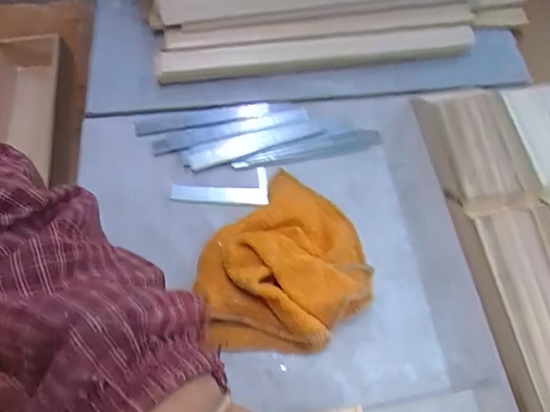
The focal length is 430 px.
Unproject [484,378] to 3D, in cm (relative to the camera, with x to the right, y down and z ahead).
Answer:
(14.1, 11.6, 29.1)

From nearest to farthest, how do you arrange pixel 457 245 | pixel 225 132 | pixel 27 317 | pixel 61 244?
pixel 27 317
pixel 61 244
pixel 457 245
pixel 225 132

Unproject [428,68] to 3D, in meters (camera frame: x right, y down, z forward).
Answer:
(0.142, -0.127, 0.401)

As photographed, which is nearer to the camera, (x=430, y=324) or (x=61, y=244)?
(x=61, y=244)

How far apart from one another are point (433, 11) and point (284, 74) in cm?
16.4

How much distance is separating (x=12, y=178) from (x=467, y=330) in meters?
0.300

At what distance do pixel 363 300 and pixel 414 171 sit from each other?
0.121m

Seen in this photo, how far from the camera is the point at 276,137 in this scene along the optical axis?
1.218ft

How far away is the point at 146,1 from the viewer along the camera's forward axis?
39.7 cm

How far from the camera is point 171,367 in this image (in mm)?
190

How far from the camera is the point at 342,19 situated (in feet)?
1.391

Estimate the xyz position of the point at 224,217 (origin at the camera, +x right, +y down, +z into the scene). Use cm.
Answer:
(-4.0, 0.9, 34.2)

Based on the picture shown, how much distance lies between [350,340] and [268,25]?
295 millimetres

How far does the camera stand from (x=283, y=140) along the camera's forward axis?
37.1 centimetres

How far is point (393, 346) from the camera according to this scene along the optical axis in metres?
0.308

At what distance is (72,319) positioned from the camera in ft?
0.544

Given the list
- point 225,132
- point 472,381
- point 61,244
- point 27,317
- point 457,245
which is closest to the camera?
point 27,317

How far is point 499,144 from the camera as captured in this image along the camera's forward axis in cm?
32.9

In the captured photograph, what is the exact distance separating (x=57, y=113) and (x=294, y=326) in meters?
0.669

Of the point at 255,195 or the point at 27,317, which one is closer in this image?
the point at 27,317

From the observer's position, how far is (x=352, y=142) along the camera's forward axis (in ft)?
1.220

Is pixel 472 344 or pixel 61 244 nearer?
pixel 61 244

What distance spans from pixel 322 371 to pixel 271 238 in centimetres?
9.9
